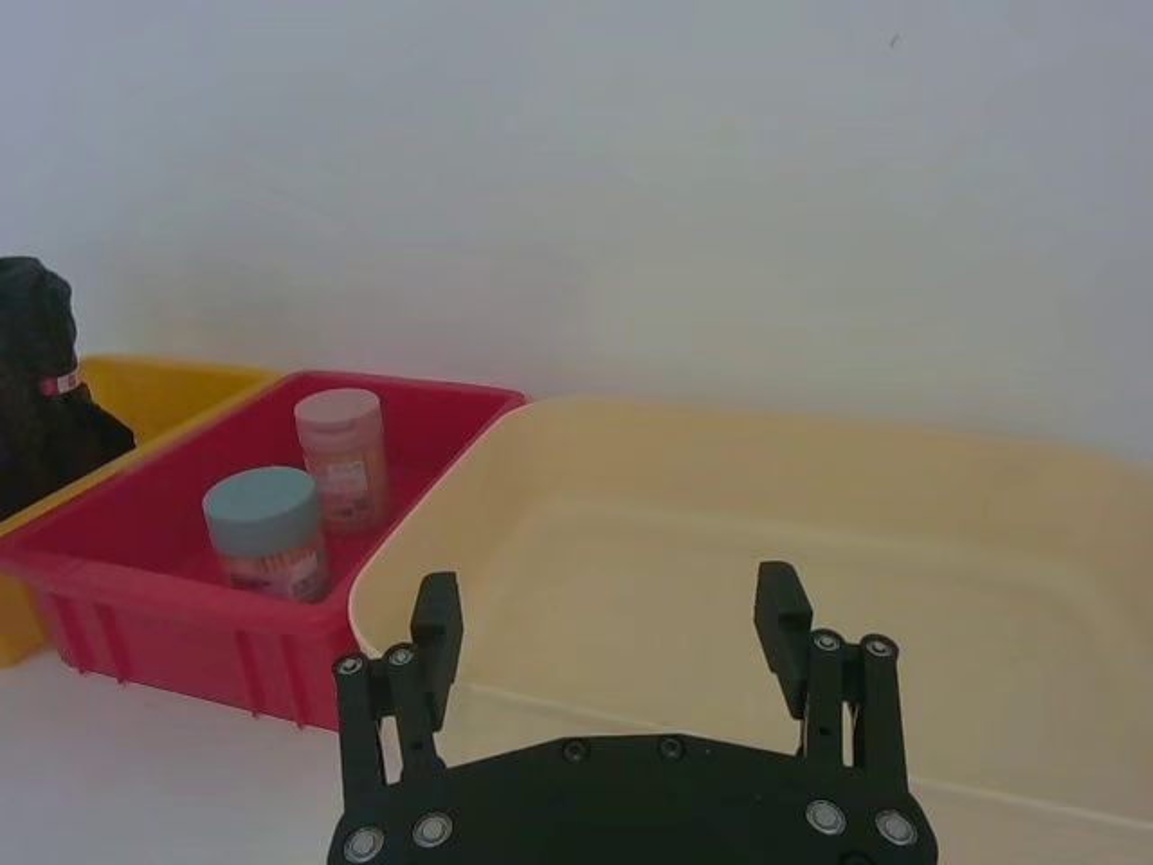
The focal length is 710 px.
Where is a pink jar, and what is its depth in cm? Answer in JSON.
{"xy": [337, 422], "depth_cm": 40.5}
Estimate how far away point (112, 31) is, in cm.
44.8
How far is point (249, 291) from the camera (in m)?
0.508
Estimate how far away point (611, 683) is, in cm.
33.8
